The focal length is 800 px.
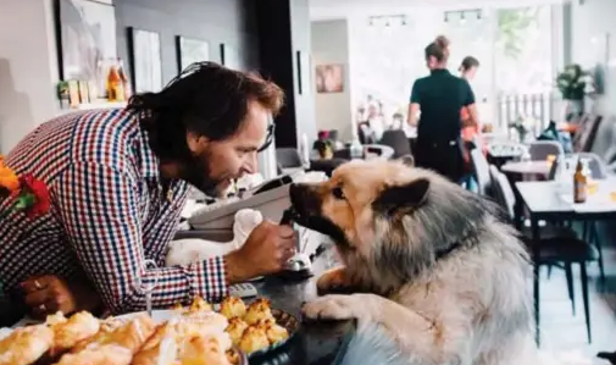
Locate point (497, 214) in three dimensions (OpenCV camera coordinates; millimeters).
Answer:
(427, 72, 1814)

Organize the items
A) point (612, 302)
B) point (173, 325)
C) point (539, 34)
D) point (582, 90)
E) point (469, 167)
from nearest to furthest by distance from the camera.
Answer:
point (173, 325) < point (612, 302) < point (469, 167) < point (582, 90) < point (539, 34)

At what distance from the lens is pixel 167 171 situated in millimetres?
1686

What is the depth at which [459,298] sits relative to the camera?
157 cm

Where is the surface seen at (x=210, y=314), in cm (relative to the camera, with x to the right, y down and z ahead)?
(-15, 20, 123)

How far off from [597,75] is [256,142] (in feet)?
35.0

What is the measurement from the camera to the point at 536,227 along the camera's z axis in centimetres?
460

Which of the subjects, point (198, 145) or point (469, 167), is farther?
point (469, 167)

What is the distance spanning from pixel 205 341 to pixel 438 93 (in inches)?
256

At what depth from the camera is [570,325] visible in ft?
15.4

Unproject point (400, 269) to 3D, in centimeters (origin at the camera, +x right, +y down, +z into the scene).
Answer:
(19, 18, 165)

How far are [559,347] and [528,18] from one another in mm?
12850

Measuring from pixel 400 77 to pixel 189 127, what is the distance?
15.3 meters

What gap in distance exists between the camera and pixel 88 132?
152 centimetres

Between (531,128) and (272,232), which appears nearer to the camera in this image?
(272,232)

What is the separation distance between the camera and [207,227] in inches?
99.8

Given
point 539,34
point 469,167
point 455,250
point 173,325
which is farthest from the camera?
point 539,34

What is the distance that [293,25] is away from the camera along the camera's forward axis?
978cm

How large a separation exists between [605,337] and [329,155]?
13.0 feet

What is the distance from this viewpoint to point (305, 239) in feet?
7.67

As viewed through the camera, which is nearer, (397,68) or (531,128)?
(531,128)

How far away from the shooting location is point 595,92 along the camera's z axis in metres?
11.5

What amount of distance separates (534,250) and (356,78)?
484 inches
